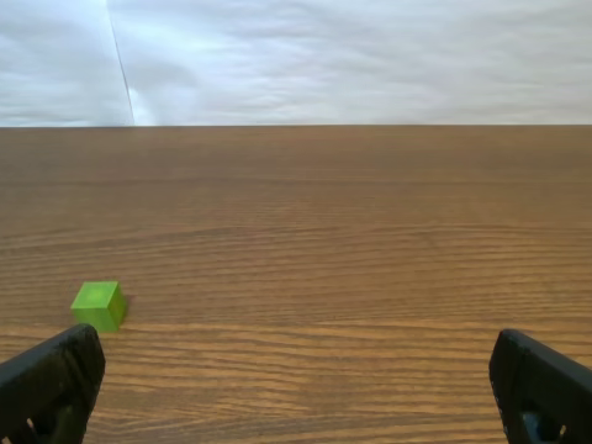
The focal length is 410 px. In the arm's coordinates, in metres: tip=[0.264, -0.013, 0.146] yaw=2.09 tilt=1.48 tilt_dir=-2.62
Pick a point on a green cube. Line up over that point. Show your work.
Green cube: pixel (99, 306)
Going straight down, the gripper lands: below the image
Error right in the image ≈ -0.143 m
Error up in the image ≈ 0.138 m
Image right, in the arm's axes = (cos(yaw), sin(yaw)) = (cos(2.09), sin(2.09)) = (-0.496, 0.868)
Image up, in the arm's axes = (-sin(yaw), cos(yaw)) = (-0.868, -0.496)
Move = error right * image right + error up * image up = -0.143 * (-0.496, 0.868) + 0.138 * (-0.868, -0.496) = (-0.049, -0.193) m
Goal = tip + move = (0.264, -0.013) + (-0.049, -0.193) = (0.215, -0.206) m
Length of the move = sqrt((-0.049)^2 + (-0.193)^2) = 0.199 m
Lined up before moving (within 0.02 m)? 0.199 >= 0.02, so no
